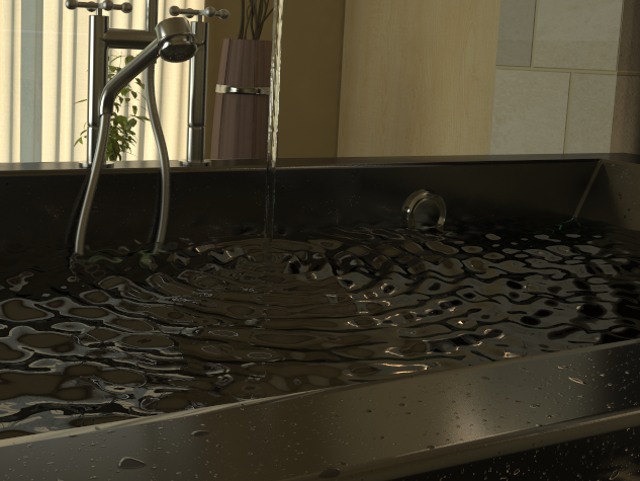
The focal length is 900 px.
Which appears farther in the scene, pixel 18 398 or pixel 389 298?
pixel 389 298

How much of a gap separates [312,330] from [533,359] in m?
0.43

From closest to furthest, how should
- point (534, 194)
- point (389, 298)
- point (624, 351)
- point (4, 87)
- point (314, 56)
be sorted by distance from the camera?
point (624, 351), point (389, 298), point (534, 194), point (4, 87), point (314, 56)

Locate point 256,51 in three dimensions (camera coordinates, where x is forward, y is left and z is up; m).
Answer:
(2.97, 0.21, 0.63)

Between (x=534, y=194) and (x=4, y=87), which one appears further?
(x=4, y=87)

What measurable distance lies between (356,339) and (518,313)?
9.2 inches

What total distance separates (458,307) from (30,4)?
106 inches

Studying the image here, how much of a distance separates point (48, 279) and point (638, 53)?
1.78 metres

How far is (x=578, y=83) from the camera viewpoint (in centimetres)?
244

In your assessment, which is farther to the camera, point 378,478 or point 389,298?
point 389,298

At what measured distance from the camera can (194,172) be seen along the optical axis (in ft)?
4.56

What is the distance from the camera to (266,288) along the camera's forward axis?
1.14 meters

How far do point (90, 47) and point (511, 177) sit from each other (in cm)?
84

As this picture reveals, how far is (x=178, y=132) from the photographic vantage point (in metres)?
3.68

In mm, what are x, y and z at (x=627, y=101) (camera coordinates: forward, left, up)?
(2370, -805, 364)

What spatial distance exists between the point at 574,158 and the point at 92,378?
1.28 meters

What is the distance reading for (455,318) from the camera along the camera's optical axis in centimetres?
106

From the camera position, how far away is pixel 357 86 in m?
3.95

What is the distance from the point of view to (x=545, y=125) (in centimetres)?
256

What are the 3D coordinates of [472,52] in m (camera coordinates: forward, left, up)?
(3.29, -0.56, 0.69)

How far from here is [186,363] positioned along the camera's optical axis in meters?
0.86

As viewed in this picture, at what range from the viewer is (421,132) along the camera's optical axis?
358 cm

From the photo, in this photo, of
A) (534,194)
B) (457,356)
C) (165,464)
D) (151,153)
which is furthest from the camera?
(151,153)
